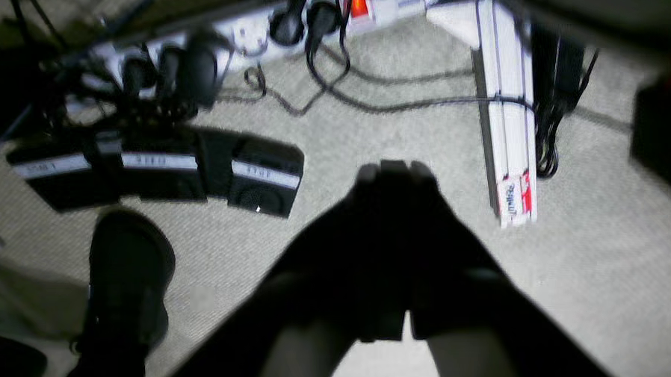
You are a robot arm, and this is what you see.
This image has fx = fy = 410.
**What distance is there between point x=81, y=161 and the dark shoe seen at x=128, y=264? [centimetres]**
15.4

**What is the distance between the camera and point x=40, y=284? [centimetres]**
69.2

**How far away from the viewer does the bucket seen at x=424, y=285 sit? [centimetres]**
Not in view.

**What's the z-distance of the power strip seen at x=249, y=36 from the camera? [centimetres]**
41.9

